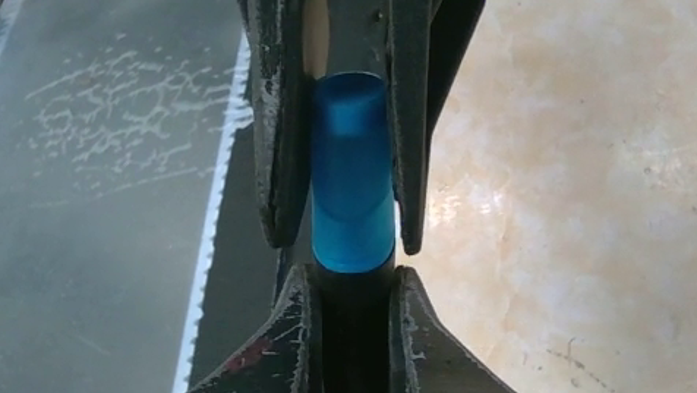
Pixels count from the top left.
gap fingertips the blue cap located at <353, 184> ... 45 millimetres
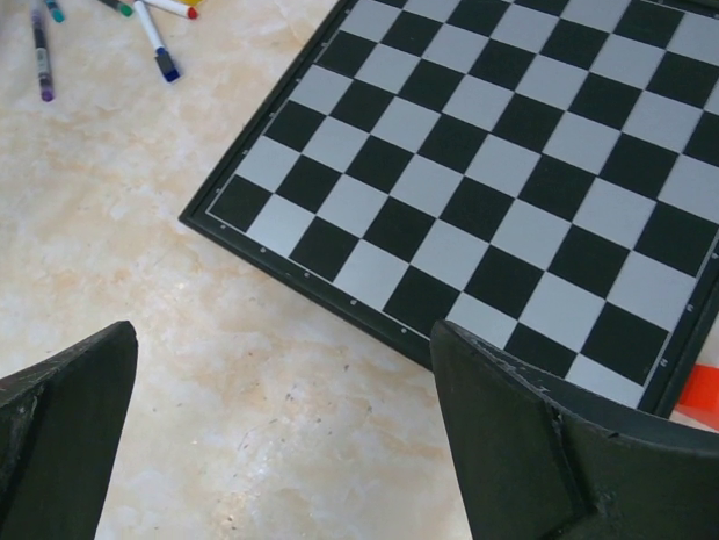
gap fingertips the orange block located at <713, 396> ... 251 millimetres
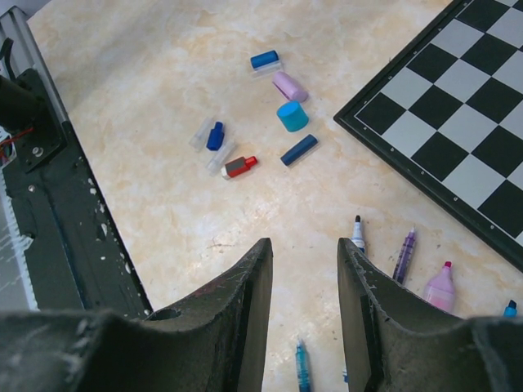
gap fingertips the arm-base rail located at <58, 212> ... 437 millimetres
